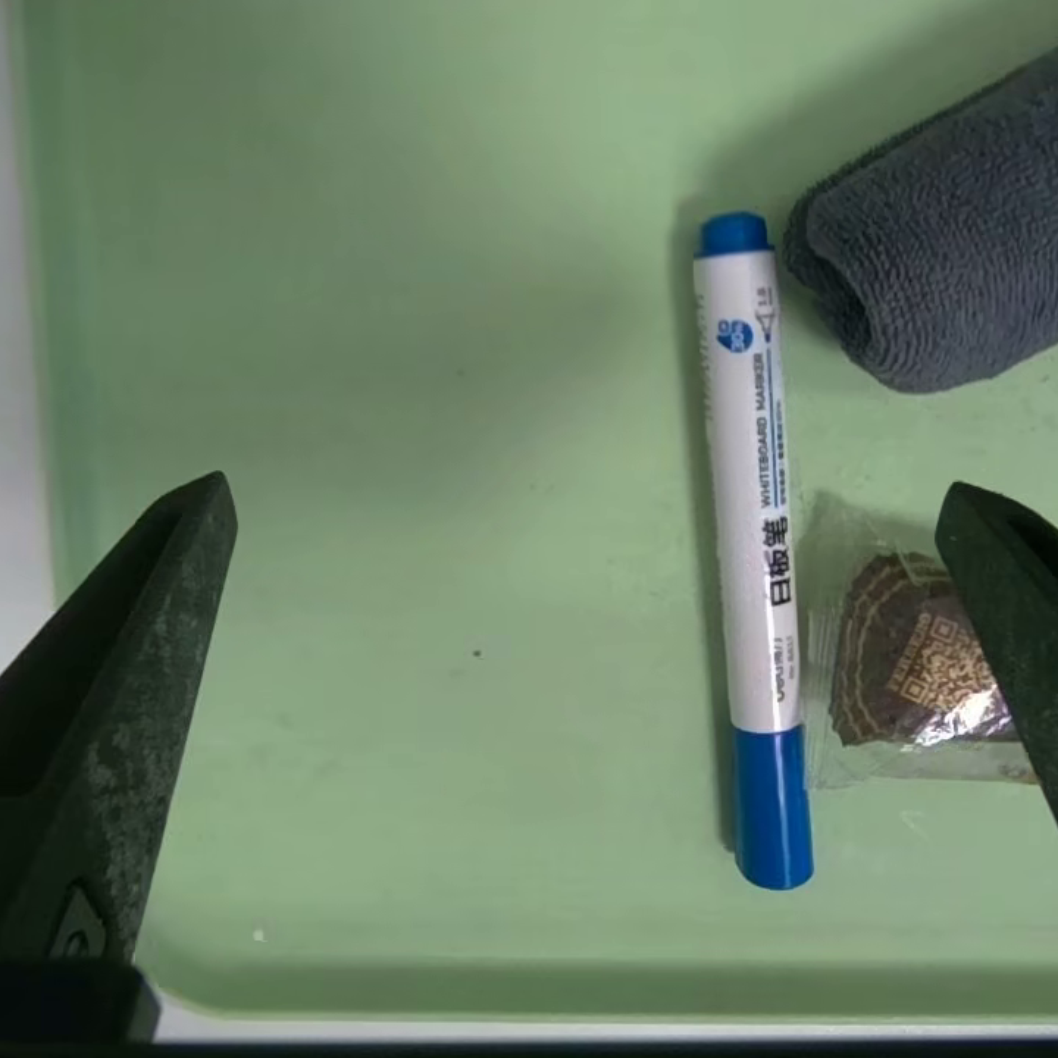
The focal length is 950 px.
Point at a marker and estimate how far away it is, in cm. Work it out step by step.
Pixel: (756, 557)
Opposite edges: (731, 214), (779, 891)
Apparent size = √((779 - 731)² + (891 - 214)²) = 679 px
Real size ≈ 14.5 cm
Distance = focal length × real size / apparent size = 950 × 14.5 / 679 = 20.3 cm
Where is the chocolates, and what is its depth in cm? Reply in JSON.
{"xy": [900, 669], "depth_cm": 18.8}
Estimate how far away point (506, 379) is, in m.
0.203
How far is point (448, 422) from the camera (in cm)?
20.4
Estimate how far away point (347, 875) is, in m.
0.226
